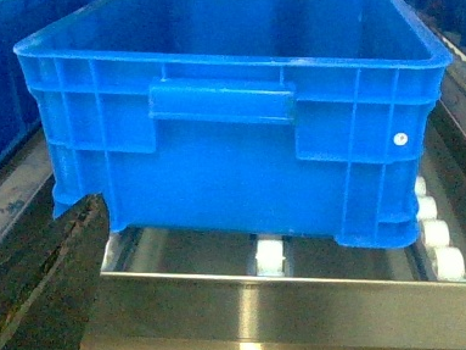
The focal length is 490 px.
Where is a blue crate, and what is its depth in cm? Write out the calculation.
Location: (203, 100)
Edge pixels: (28, 85), (429, 112)
Size in the image = √((429 - 28)² + (112 - 85)²) = 402 px
Physical size ≈ 29.3 cm
Depth = focal length × physical size / size in the image = 490 × 29.3 / 402 = 35.7 cm
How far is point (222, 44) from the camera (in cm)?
76.8
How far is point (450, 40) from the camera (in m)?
0.903
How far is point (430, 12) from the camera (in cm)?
101.4
